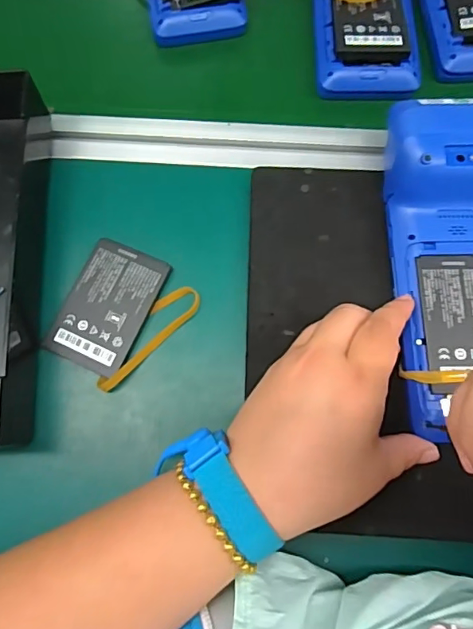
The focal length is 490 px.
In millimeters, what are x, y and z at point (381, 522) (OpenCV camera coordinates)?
(88, 126, 309)

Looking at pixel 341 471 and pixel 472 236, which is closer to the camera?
pixel 341 471

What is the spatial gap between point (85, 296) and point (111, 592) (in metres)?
0.182

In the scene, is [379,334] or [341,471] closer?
[341,471]

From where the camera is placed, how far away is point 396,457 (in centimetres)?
28.4

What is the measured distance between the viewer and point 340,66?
38.5 cm

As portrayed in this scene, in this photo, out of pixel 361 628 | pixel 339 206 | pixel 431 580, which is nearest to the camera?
pixel 361 628

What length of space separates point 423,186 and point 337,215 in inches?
2.41

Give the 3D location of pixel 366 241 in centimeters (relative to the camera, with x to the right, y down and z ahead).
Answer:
(9.3, -5.3, 35.1)

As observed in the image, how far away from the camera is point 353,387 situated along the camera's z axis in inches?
10.19

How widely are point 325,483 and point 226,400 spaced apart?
104mm

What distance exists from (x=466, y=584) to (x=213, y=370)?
0.617 feet

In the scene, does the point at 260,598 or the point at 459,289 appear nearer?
the point at 260,598

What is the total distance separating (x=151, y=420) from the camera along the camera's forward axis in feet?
1.080

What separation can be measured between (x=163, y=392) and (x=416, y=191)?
0.217 meters

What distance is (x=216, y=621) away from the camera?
10.03 inches

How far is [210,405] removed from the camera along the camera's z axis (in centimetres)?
33.5

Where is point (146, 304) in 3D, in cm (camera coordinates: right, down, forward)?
(-6.3, -0.8, 34.0)

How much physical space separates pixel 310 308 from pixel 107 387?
14.9cm

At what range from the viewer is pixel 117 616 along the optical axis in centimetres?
24.5

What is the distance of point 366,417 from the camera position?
258mm

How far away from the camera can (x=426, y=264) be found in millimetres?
326

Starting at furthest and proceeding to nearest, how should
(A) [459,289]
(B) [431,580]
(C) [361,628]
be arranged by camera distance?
(A) [459,289] > (B) [431,580] > (C) [361,628]
